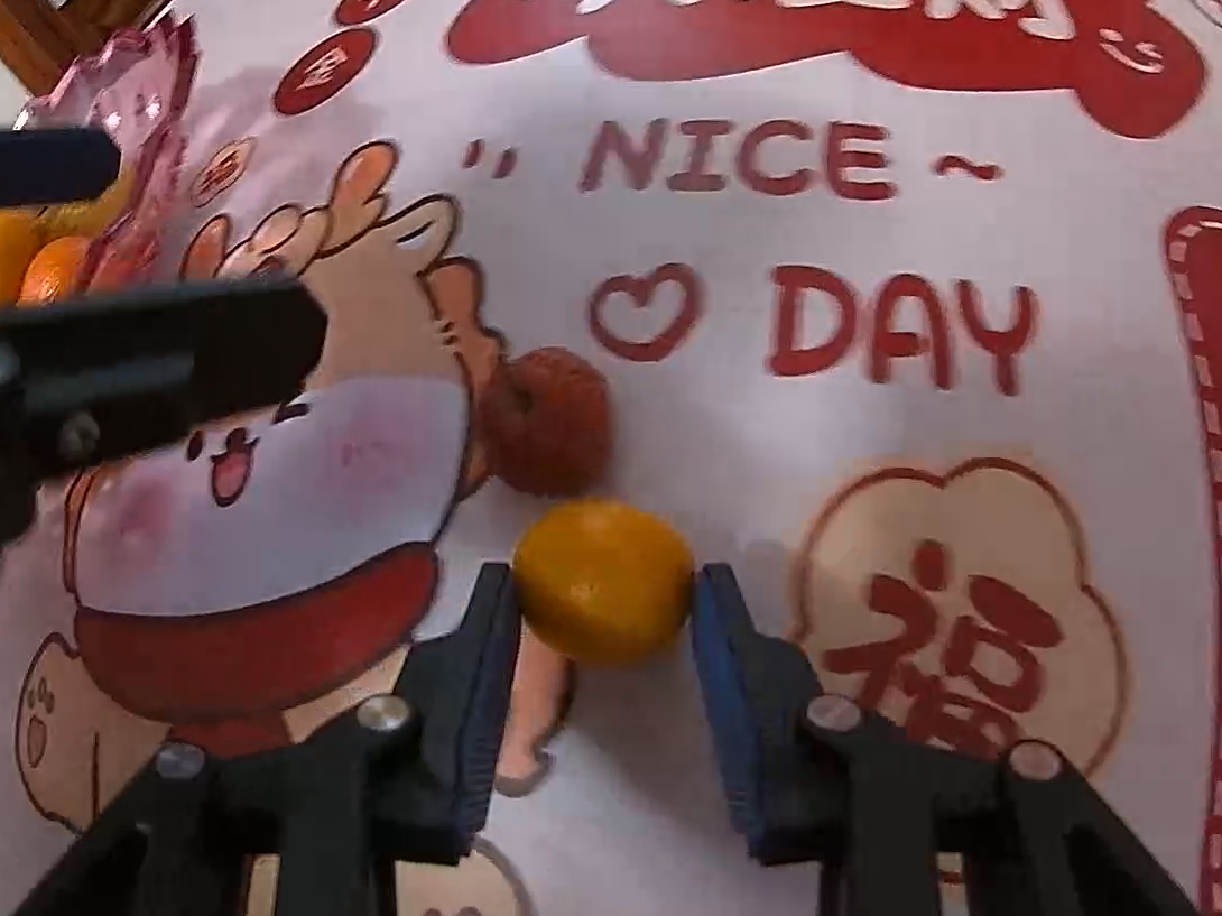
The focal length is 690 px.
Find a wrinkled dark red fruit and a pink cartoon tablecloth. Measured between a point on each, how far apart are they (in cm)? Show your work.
Wrinkled dark red fruit: at (549, 424), depth ≈ 14.1 cm
Pink cartoon tablecloth: at (996, 530), depth ≈ 13.0 cm
Gap in the image plane ≈ 9.9 cm
Depth gap = 14.1 - 13.0 = 1.1 cm
Distance = sqrt(gap in the image plane^2 + depth gap^2) = sqrt(9.9^2 + 1.1^2) = 10.0 cm
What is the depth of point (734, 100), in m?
0.202
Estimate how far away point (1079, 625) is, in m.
0.116
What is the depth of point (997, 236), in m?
0.160
